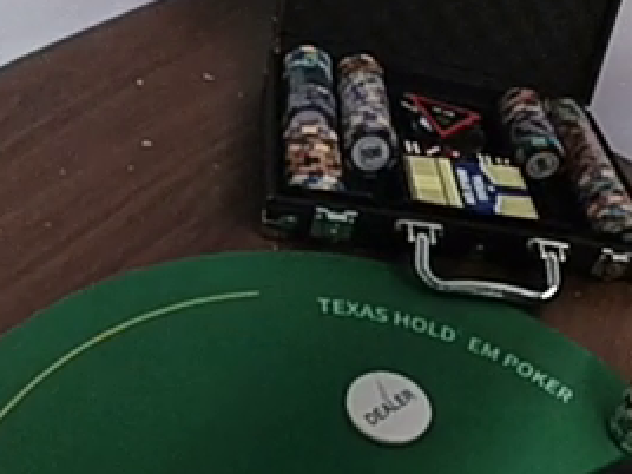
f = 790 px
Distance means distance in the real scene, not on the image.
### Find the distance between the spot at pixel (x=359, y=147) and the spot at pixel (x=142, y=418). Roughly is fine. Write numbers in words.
Twenty-six centimetres

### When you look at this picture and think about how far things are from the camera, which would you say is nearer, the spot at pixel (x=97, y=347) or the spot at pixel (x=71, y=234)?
The spot at pixel (x=97, y=347)

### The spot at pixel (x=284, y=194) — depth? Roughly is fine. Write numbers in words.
Fifty centimetres

